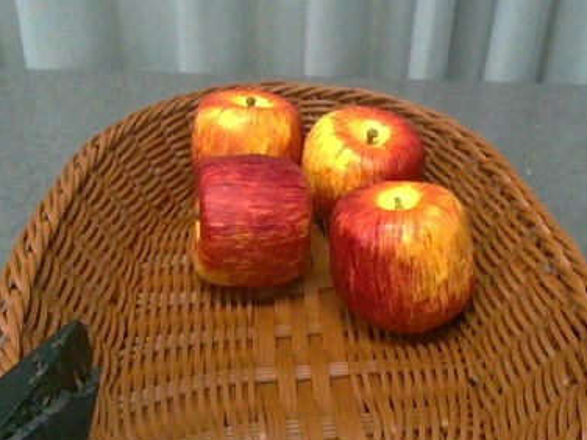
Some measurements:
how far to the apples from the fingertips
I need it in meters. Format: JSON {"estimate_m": 0.17}
